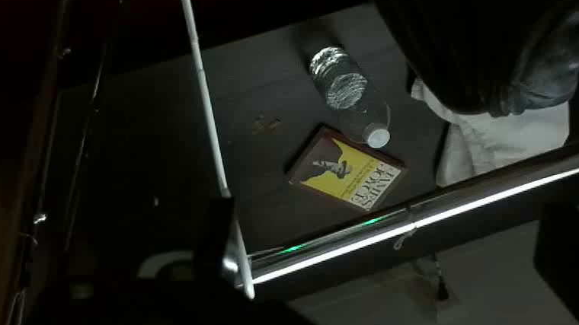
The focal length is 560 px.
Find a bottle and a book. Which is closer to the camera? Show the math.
Bottle: pixel (349, 93), depth ≈ 75.1 cm
Book: pixel (342, 170), depth ≈ 90.9 cm
Depths: 75.1 < 90.9
Answer: bottle
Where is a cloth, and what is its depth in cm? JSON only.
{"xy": [491, 142], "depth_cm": 88.6}
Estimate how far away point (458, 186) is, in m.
0.423
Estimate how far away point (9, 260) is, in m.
0.461
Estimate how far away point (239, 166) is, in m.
0.877
